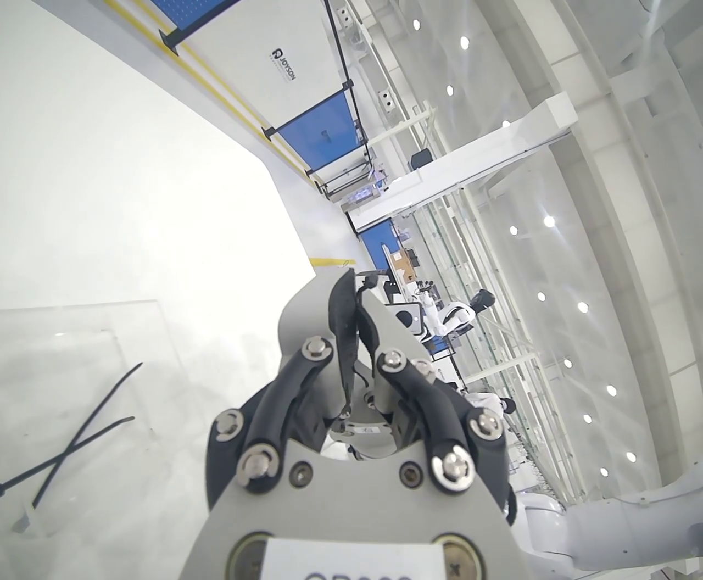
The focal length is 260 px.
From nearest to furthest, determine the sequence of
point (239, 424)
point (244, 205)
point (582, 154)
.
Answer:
point (239, 424) → point (244, 205) → point (582, 154)

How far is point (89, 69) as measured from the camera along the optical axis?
230 millimetres

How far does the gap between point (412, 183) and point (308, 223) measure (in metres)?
2.265

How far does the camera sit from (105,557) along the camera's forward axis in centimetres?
11.8

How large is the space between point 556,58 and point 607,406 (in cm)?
518.5

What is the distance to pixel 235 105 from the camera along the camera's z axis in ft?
7.647

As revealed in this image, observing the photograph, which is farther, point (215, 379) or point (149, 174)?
point (149, 174)

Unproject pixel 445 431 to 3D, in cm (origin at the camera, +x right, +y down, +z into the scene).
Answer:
(2.2, 3.6, 6.6)

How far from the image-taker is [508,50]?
330.0cm

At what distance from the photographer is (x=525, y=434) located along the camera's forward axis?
493.0 centimetres

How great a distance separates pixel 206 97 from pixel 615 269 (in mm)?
5136

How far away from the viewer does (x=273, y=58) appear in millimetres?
2129

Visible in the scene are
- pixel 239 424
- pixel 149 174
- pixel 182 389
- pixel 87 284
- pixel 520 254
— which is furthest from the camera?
pixel 520 254

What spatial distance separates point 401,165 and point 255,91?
10.663 feet

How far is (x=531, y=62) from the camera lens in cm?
310.9

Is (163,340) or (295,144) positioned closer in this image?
(163,340)

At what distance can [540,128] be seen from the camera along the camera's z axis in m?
3.186

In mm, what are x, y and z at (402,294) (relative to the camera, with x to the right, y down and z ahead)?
(361, 39, 2116)

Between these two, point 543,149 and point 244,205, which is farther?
point 543,149

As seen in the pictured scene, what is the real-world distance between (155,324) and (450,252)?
18.865 ft

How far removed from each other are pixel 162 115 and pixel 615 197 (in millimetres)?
4276

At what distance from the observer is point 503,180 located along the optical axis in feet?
15.142

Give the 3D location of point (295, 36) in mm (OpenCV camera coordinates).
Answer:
(-507, -2054, 2014)
